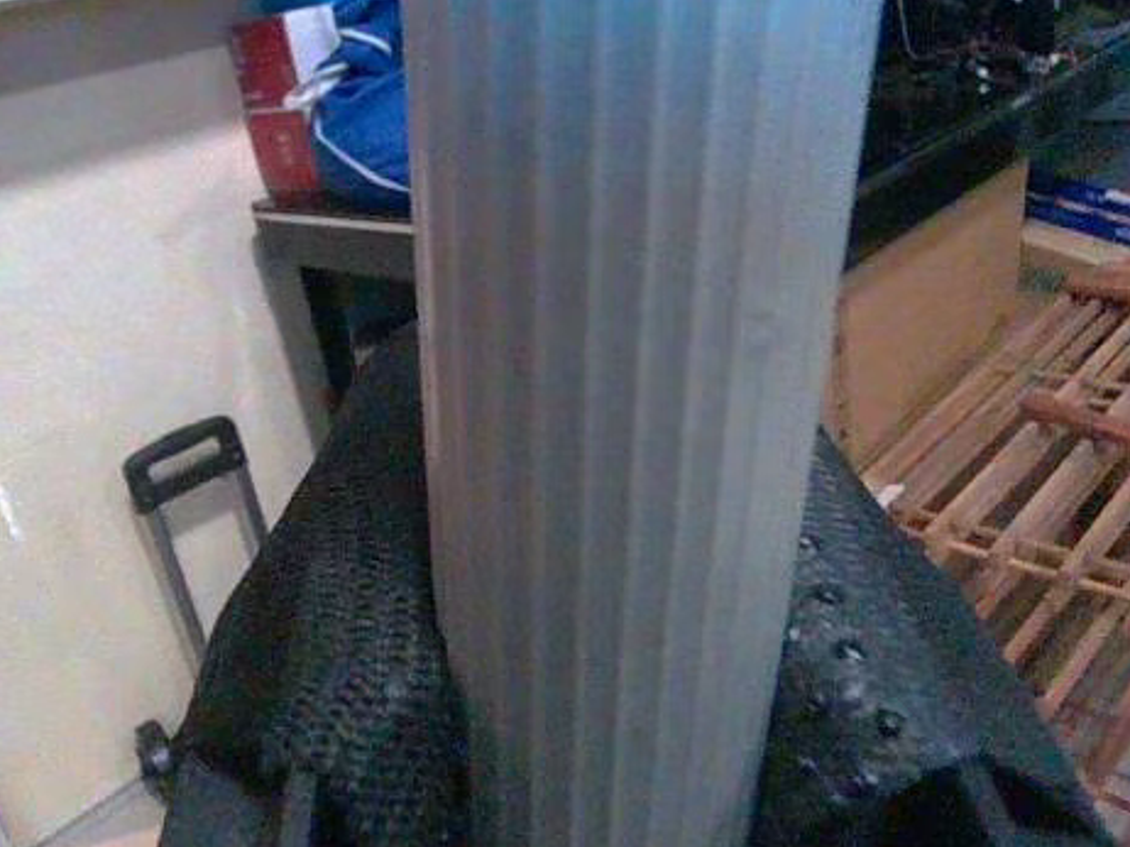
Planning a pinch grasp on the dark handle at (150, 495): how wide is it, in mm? About 75 mm.
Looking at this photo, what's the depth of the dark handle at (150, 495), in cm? About 117.2 cm.
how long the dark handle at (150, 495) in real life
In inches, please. About 5.5 in.
